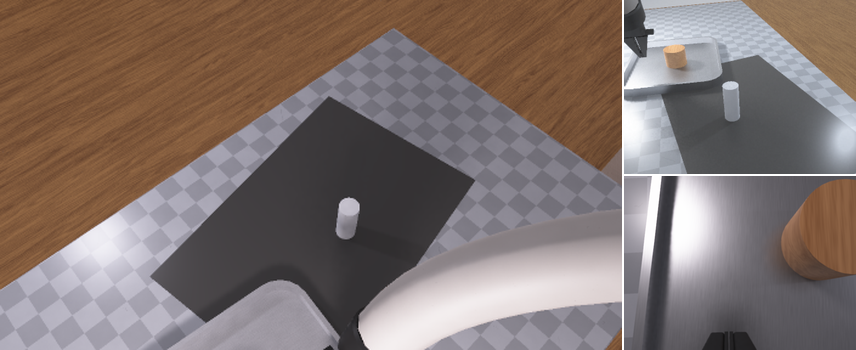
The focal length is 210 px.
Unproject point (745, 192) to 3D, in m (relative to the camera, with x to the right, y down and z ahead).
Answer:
(0.005, -0.059, 0.175)

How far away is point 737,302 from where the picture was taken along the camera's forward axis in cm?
16.0

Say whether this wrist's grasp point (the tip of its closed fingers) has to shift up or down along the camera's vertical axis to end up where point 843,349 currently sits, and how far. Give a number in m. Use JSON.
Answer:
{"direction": "down", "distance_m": 0.028}

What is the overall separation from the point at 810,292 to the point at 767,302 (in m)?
0.04

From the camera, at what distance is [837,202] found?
0.13 metres

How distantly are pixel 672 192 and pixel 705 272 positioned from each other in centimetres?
7.4

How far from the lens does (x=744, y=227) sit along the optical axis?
17.0 cm

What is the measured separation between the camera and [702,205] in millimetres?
171

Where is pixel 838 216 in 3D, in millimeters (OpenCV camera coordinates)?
(58, -27, 125)

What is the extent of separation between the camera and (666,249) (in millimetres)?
164

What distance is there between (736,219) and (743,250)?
0.089 feet

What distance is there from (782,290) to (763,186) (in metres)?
0.09

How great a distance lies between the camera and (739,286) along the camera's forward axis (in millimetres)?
162

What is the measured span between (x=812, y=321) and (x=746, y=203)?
0.11 m

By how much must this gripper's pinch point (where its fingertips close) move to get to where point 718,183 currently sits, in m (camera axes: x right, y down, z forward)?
(-0.013, -0.104, 0.078)

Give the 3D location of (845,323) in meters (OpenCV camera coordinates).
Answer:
(0.079, 0.046, 0.161)

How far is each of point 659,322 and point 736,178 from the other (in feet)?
0.44

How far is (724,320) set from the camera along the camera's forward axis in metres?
0.16

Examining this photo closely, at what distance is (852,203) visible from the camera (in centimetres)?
12.7

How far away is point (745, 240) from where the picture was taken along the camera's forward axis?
168 millimetres
